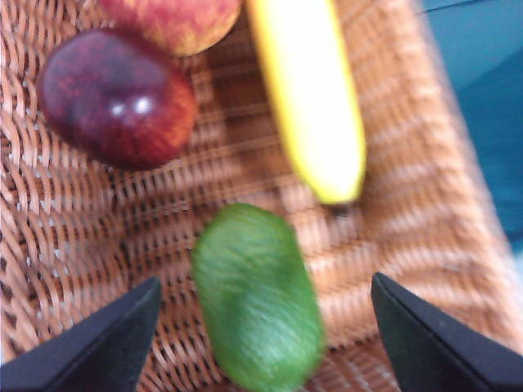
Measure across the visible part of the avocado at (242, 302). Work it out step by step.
Physical size ≈ 4.8 cm
Edge pixels: (202, 314), (312, 284)
Size in pixels = sqrt((312 - 202)^2 + (314 - 284)^2) = 114 px
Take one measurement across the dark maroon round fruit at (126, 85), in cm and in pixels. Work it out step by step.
Physical size ≈ 5.4 cm
Edge pixels: (86, 152), (151, 45)
Size in pixels = sqrt((151 - 86)^2 + (152 - 45)^2) = 125 px
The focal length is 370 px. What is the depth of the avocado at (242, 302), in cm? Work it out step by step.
Distance = focal length * physical size / size in pixels = 370 * 4.8 / 114 = 15.6 cm
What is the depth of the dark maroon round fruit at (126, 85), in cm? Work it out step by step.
Distance = focal length * physical size / size in pixels = 370 * 5.4 / 125 = 16.0 cm
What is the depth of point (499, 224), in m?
0.220
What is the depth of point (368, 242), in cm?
20.7
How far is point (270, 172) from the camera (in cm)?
20.9
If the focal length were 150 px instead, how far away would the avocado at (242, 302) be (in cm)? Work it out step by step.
Distance = focal length * physical size / size in pixels = 150 * 4.8 / 114 = 6.3 cm
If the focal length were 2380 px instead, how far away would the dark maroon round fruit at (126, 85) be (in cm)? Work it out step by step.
Distance = focal length * physical size / size in pixels = 2380 * 5.4 / 125 = 102.8 cm
